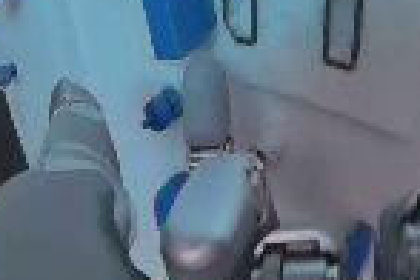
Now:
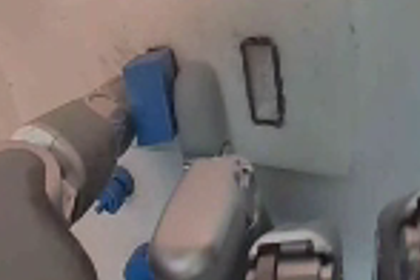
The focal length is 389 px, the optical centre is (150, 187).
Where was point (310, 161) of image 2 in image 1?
[374, 113]
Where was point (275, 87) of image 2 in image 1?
[353, 29]
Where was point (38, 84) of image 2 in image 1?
out of view
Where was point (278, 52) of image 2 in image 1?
out of view
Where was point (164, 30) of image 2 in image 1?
out of view
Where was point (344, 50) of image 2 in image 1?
out of view
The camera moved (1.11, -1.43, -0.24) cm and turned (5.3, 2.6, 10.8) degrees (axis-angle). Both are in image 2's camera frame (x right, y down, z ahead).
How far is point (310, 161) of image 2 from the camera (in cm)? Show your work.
In image 1: (374, 113)
Lens distortion: too large to triangulate
Depth by eye ≈ 11.8 cm
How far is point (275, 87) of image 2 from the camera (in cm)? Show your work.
In image 1: (353, 29)
Lens distortion: too large to triangulate
Depth by eye ≈ 11.2 cm
